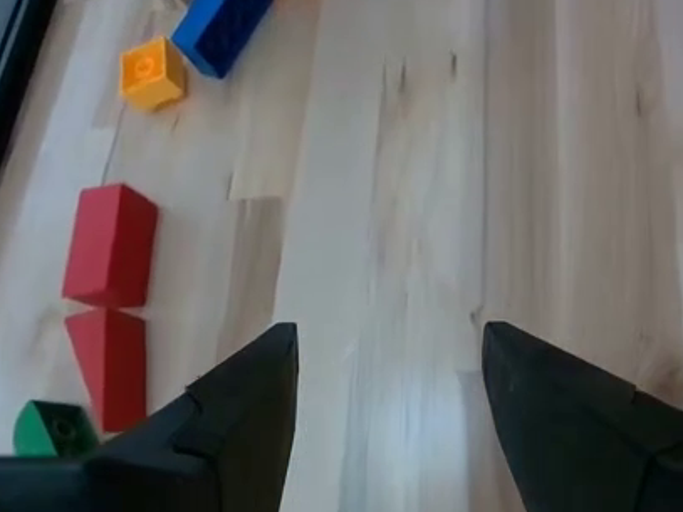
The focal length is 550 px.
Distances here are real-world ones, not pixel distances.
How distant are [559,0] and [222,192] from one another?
0.20m

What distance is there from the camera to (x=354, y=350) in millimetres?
247

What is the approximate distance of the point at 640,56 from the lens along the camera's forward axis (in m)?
0.25

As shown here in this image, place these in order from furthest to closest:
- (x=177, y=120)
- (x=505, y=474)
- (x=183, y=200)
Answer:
1. (x=177, y=120)
2. (x=183, y=200)
3. (x=505, y=474)

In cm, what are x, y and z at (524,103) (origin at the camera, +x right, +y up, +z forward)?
(8.8, 7.4, 26.1)

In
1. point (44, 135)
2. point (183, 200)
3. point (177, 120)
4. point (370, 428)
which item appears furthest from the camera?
point (44, 135)

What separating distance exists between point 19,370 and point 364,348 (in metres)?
0.21

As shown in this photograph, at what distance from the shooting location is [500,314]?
0.760 feet

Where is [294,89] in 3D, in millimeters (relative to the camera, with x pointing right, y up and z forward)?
(-27, 95, 310)

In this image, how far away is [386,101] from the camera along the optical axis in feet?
0.94

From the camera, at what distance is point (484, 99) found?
26.9 centimetres

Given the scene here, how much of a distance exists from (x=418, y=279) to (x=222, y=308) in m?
0.10

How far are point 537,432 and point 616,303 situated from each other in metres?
0.16

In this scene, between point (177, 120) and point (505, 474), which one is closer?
point (505, 474)

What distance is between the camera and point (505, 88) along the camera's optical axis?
10.53 inches

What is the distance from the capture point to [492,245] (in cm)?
24.3

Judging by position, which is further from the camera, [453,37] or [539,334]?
[453,37]

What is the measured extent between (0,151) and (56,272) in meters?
0.12

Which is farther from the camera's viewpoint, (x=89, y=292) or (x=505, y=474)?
(x=89, y=292)

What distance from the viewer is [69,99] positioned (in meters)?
0.37

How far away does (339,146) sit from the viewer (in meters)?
0.29

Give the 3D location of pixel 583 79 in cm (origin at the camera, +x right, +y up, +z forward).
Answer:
(11.4, 8.3, 25.5)

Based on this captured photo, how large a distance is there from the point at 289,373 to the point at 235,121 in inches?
9.87
